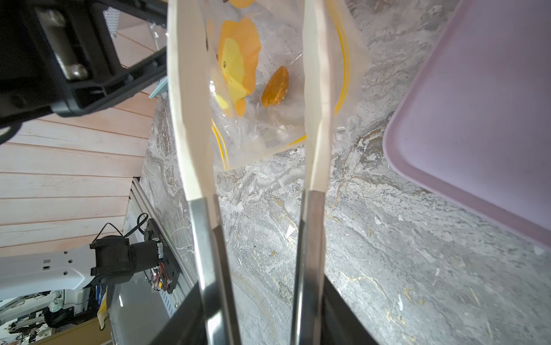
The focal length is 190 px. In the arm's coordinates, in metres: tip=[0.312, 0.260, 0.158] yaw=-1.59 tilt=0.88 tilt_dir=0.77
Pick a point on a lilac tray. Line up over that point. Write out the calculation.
Lilac tray: pixel (467, 135)
Going straight down, the gripper lands at: (358, 235)
Gap right in the image: about 0.085 m
Gap up in the image: about 0.084 m
Image right, in the arm's axes = (cos(yaw), sin(yaw)) = (cos(-1.59), sin(-1.59)) = (-0.019, -1.000)
Image up, in the arm's axes = (-sin(yaw), cos(yaw)) = (1.000, -0.019)
Move = gap right * image right + gap up * image up = 0.085 * (-0.019, -1.000) + 0.084 * (1.000, -0.019) = (0.082, -0.087) m
Target = tip + move = (0.312, 0.260) + (0.082, -0.087) = (0.394, 0.173) m
Distance to move = sqrt(0.082^2 + (-0.087)^2) = 0.120 m
Lined up before moving (within 0.02 m)? 0.120 >= 0.02, so no
